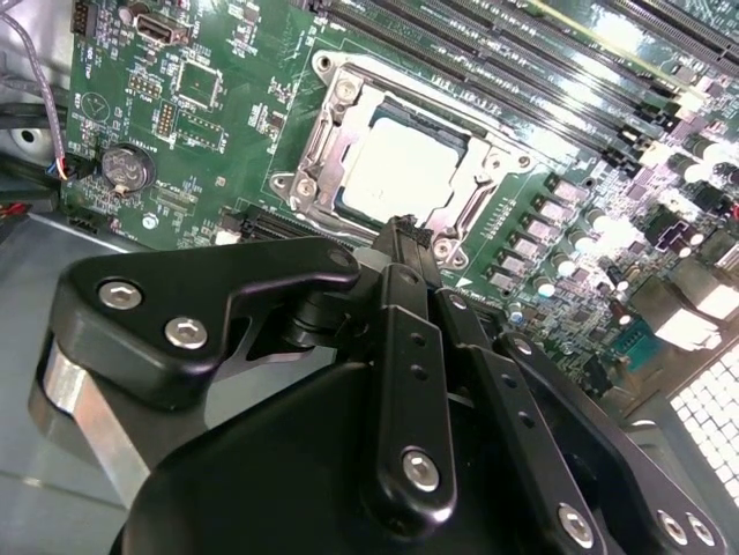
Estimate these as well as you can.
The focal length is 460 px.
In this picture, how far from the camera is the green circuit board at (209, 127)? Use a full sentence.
The distance from the camera to the green circuit board at (209, 127) is 8 inches.
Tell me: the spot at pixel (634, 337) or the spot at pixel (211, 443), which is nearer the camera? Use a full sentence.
In the depth comparison of the spot at pixel (634, 337) and the spot at pixel (211, 443), the closer one is the spot at pixel (211, 443).
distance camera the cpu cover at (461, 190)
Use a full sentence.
The z-distance from the camera to the cpu cover at (461, 190) is 8 inches.
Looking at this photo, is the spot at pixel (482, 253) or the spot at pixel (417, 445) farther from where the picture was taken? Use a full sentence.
From the camera's viewpoint, the farther of the spot at pixel (482, 253) and the spot at pixel (417, 445) is the spot at pixel (482, 253).
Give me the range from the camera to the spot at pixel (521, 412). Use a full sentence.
Measured from the camera, the spot at pixel (521, 412) is 3 inches away.
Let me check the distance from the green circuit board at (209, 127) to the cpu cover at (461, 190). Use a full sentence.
The direct distance between the green circuit board at (209, 127) and the cpu cover at (461, 190) works out to 4 inches.
